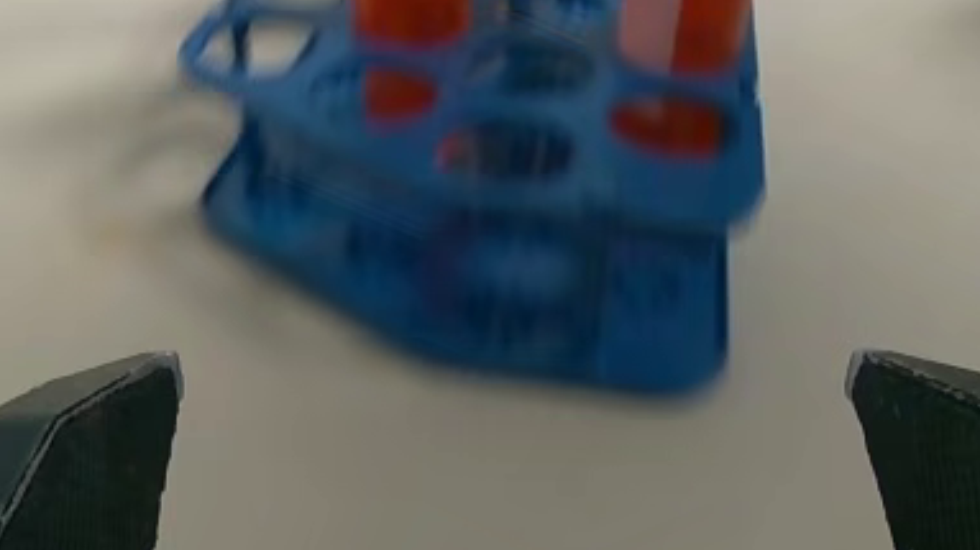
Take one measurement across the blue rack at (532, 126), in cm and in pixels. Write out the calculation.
Actual size ≈ 13.4 cm
Opposite edges: (214, 177), (752, 92)
Size in pixels = √((752 − 214)² + (177 − 92)²) = 545 px
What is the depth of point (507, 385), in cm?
21.2
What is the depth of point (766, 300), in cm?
23.2
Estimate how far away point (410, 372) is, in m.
0.214
